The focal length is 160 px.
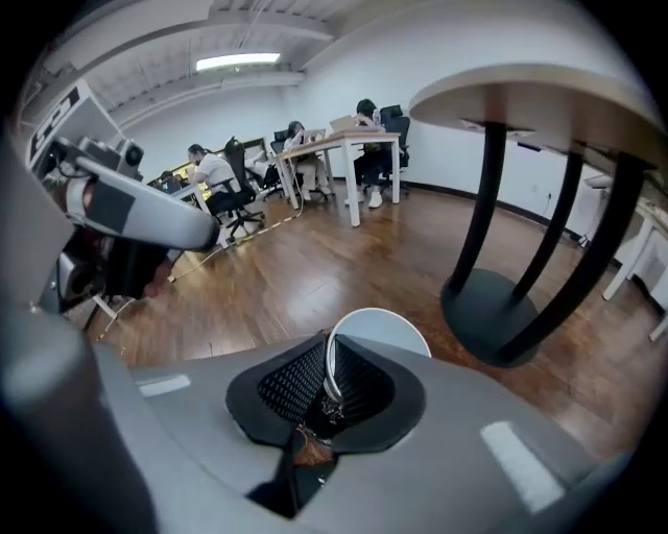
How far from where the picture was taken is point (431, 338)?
20.68 inches

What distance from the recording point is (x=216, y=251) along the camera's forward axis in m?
1.495

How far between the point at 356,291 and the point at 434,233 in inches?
31.58

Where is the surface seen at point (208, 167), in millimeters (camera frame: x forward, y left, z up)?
(1129, 1218, 918)

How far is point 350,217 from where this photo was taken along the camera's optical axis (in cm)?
151.3

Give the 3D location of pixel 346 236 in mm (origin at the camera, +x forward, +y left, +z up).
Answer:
(1238, -85, 212)

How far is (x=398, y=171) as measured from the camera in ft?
4.630

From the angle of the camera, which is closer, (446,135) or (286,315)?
(286,315)

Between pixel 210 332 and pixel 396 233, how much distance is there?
54.86 inches

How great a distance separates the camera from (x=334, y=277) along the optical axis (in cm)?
89.3

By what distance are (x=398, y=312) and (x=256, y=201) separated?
350.1cm

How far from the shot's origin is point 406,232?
44.99 inches

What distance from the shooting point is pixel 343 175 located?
9.831 feet

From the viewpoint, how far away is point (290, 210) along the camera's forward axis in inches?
80.87

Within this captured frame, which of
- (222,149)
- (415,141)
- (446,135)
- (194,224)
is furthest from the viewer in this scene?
(222,149)

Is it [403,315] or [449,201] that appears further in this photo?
[449,201]

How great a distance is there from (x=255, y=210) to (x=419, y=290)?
9.082 feet

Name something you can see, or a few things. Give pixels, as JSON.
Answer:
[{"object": "cup", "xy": [378, 331]}]
